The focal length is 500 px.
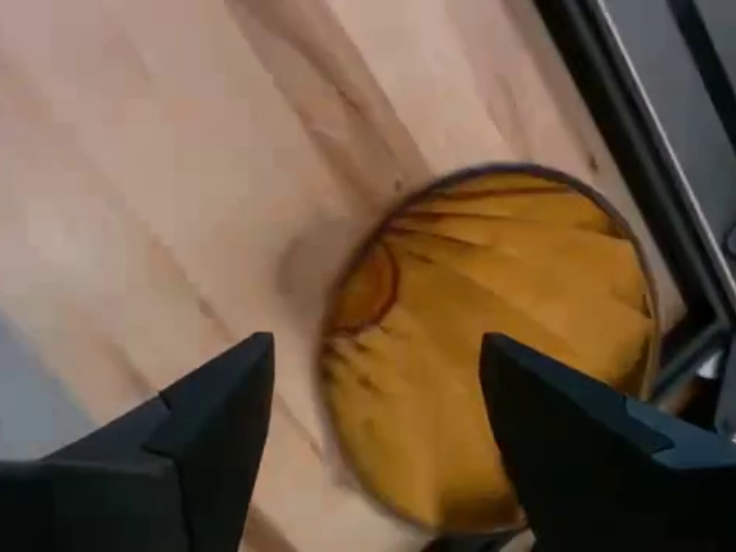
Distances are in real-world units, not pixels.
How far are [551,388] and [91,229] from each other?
22.5 centimetres

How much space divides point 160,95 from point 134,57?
0.021 m

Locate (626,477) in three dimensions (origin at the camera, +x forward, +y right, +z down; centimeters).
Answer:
(6.3, 3.2, 2.5)

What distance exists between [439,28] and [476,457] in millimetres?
249

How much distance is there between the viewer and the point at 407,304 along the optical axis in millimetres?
281

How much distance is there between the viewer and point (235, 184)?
248 millimetres

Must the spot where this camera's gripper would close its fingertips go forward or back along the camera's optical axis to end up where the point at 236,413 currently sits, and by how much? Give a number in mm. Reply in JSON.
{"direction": "back", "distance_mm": 31}

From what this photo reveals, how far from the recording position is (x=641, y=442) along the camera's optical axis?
6.3 centimetres

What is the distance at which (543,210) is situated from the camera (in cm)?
30.1

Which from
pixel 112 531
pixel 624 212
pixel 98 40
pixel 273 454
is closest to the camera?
pixel 112 531

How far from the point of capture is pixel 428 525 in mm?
299

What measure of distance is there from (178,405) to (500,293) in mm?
251

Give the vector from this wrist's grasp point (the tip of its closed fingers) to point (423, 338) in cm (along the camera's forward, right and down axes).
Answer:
(17.7, 2.6, 1.7)

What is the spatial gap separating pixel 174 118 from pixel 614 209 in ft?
0.856

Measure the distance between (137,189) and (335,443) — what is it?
170mm

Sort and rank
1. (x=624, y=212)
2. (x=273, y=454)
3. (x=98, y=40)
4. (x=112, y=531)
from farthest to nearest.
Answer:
(x=624, y=212), (x=273, y=454), (x=98, y=40), (x=112, y=531)

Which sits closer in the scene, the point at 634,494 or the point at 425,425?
the point at 634,494

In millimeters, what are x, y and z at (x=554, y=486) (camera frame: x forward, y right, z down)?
(79, 29, 33)

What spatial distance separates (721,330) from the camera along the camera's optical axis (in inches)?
13.28

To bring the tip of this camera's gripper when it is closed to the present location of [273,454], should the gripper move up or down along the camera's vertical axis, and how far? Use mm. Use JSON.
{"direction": "down", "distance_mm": 78}

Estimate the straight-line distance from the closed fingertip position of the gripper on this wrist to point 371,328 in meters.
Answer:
0.168

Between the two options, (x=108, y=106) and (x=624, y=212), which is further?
(x=624, y=212)

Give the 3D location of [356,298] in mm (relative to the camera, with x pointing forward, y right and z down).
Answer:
(273, -7, 12)

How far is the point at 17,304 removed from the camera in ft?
0.736

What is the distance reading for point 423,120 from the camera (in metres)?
0.274

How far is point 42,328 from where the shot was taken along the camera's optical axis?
228 millimetres

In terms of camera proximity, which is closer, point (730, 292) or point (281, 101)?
point (281, 101)
